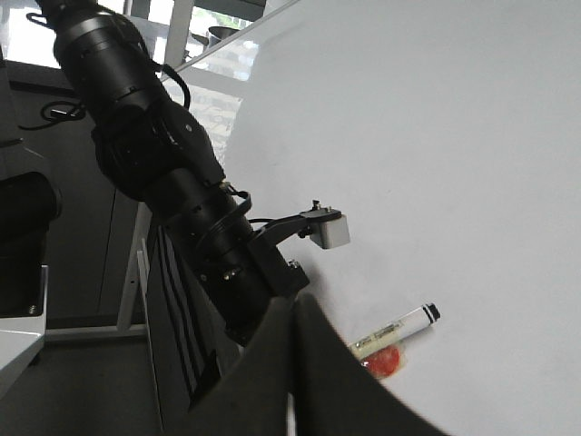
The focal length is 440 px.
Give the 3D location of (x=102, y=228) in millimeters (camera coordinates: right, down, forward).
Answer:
(-497, 52, 1158)

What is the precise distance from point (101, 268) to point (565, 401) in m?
1.171

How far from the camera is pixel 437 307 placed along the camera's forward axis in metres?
0.367

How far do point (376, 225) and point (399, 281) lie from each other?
6.8cm

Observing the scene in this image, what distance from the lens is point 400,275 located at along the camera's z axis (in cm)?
39.8

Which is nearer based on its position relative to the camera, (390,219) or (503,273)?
(503,273)

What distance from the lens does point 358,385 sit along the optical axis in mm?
72

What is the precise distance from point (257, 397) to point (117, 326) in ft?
4.656

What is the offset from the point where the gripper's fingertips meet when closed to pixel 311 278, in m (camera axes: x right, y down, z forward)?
(0.017, 0.037, 0.320)

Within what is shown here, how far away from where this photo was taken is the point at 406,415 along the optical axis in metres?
0.064

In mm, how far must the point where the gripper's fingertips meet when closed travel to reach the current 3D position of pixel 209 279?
235

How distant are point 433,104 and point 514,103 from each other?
0.275 feet

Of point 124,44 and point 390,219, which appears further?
point 390,219

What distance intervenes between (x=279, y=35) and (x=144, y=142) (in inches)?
20.12

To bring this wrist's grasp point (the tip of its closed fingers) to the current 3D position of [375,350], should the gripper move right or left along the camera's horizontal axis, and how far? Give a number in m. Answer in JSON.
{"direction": "right", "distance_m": 0.065}

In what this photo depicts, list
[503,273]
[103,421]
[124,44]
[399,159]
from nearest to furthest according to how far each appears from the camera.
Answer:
[124,44], [503,273], [399,159], [103,421]

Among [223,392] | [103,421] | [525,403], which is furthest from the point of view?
[103,421]

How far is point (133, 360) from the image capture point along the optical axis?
133.5 cm

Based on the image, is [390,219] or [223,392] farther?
[390,219]

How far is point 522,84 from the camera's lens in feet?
1.506

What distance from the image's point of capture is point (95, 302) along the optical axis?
1.289 m

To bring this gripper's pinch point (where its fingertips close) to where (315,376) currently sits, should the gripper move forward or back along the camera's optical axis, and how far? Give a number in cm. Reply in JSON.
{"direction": "back", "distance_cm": 4.2}

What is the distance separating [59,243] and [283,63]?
79.2cm

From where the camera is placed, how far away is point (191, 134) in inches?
13.35

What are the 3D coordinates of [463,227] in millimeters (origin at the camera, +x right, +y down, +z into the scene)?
(152, 17, 401)

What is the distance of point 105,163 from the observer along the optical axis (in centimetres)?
34.6

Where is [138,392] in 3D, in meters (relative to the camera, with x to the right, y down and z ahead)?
(-0.435, 0.515, 1.254)
